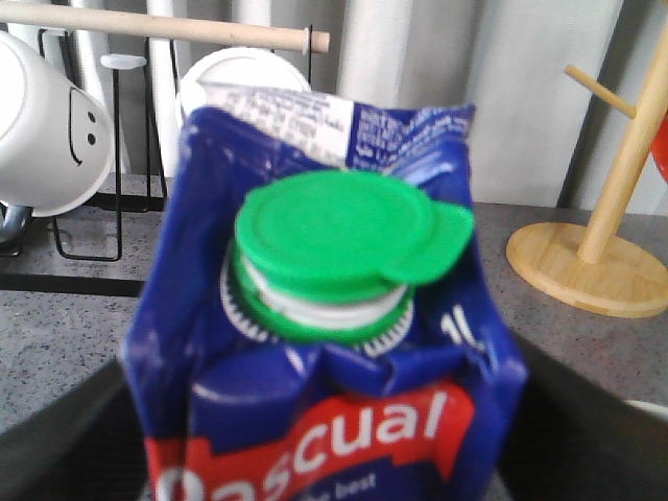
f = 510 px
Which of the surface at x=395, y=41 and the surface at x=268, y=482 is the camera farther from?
My answer is the surface at x=395, y=41.
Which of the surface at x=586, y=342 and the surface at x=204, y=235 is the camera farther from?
My answer is the surface at x=586, y=342.
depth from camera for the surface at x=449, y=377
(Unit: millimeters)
The camera is 71 millimetres from the surface at x=449, y=377.
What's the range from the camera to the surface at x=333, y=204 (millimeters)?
Maybe 75 millimetres.
